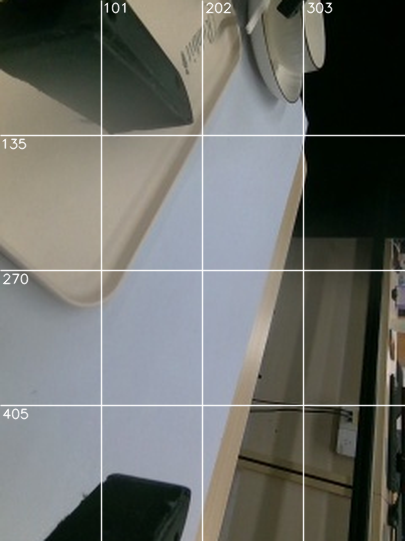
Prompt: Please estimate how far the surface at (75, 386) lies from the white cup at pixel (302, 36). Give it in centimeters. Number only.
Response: 45.5

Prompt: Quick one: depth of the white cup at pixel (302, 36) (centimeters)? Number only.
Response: 43.5

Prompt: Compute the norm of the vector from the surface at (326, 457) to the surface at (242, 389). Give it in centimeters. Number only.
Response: 104.9

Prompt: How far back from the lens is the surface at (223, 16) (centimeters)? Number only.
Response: 39.6

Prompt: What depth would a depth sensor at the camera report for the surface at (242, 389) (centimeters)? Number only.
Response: 48.6

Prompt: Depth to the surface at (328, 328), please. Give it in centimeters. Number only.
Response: 157.3

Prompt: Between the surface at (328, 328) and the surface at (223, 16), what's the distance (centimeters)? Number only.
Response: 138.9

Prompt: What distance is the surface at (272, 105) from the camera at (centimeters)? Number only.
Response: 53.3

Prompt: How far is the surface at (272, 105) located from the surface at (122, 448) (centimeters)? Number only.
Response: 48.5

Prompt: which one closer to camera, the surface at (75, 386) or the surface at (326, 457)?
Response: surface at (75, 386)

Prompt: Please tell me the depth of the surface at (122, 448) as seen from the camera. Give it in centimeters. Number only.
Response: 26.6

